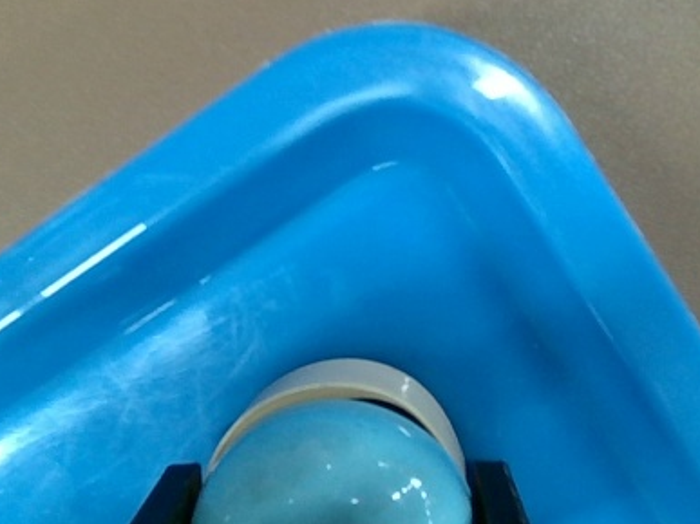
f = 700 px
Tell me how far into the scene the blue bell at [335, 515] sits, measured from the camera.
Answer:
Approx. 122 millimetres.
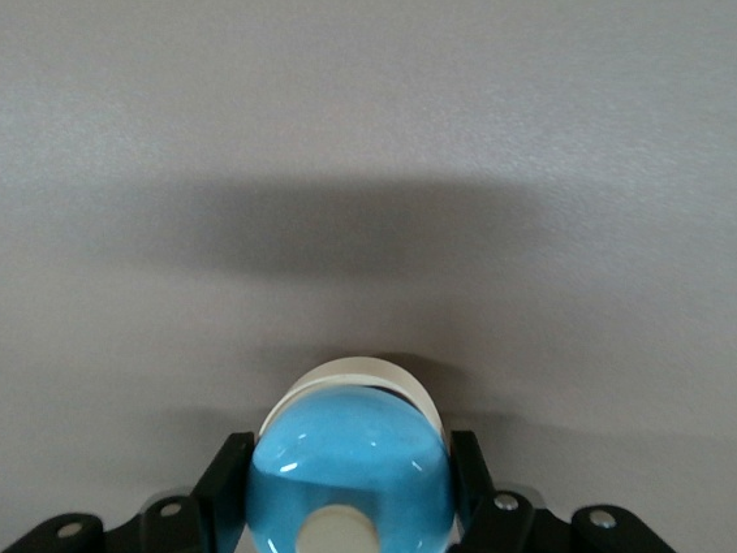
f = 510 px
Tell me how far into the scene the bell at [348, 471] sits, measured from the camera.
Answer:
Approx. 121 millimetres.
